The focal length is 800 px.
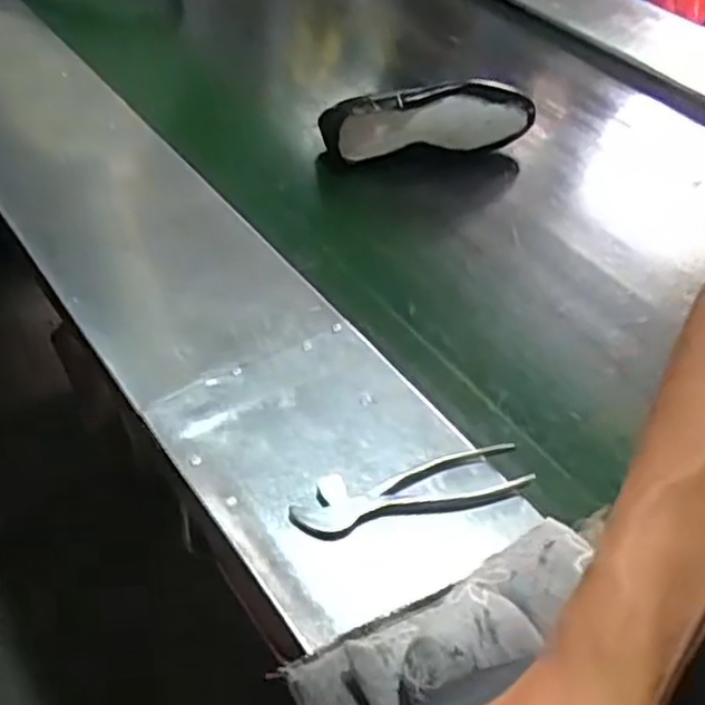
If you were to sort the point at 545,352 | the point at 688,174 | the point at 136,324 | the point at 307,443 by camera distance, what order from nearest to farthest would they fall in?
the point at 307,443, the point at 136,324, the point at 545,352, the point at 688,174

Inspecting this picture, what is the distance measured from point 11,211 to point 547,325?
0.598 m

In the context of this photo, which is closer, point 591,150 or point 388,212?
point 388,212

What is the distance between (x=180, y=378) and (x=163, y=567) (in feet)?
2.664

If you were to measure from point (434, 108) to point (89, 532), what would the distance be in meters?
0.936

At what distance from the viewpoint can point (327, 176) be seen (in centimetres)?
102.0

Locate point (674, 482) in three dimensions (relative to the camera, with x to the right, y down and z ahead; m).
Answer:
(0.126, 0.051, 0.315)

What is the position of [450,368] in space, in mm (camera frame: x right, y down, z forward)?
(98, 16, 803)

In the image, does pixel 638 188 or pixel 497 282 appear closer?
pixel 497 282

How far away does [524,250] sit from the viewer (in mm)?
941

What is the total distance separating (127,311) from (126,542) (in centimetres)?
77.9

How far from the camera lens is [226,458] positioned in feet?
2.162

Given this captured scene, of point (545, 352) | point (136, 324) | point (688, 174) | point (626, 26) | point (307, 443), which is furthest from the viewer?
point (626, 26)

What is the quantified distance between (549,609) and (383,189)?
635mm

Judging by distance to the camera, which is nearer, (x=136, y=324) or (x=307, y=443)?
(x=307, y=443)

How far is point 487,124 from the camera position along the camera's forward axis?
1051 millimetres

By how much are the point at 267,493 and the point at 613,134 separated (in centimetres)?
81.2

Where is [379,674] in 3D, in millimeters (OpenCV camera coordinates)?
(16, 198, 492)

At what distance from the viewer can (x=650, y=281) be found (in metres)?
0.934

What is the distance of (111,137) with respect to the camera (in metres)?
1.071

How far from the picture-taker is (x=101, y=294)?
778mm

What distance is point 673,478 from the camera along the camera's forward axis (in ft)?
1.038

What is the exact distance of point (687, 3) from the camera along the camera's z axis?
246.2 centimetres
